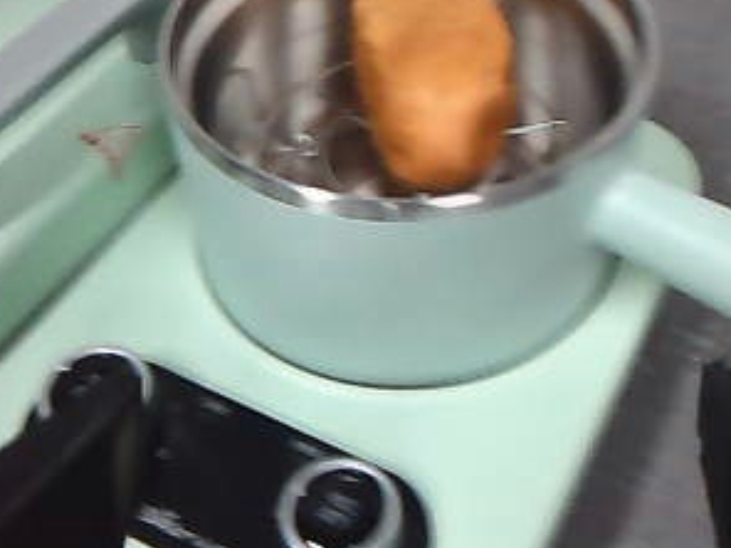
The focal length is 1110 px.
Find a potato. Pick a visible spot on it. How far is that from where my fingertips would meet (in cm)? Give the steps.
Where the fingertips would meet: at (426, 404), depth ≈ 12.3 cm
Potato: at (435, 67), depth ≈ 34.6 cm
Ahead = object depth − fingertip depth = 34.6 − 12.3 = 22.3 cm
Right of the fingertips ≈ 0.5 cm
Down from the fingertips ≈ -5.1 cm
Straight-line distance = √(ahead² + right² + down²) = √(22.3² + 0.5² + (-5.1)²) = 22.9 cm
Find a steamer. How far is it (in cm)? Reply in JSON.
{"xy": [398, 228], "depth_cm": 30.1}
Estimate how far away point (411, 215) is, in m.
0.299
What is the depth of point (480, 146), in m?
0.353
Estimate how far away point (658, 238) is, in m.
0.324
